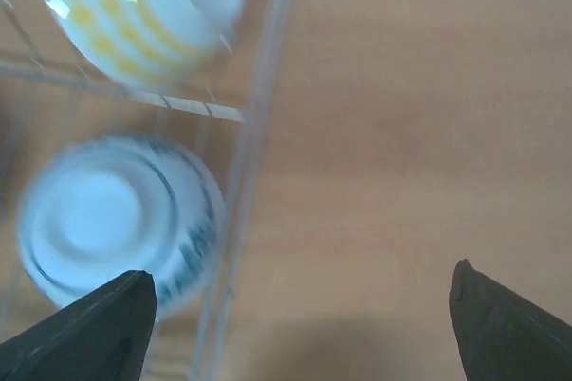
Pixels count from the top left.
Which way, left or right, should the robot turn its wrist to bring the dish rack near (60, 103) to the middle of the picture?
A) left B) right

A

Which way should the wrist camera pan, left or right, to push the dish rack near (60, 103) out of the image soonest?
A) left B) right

B

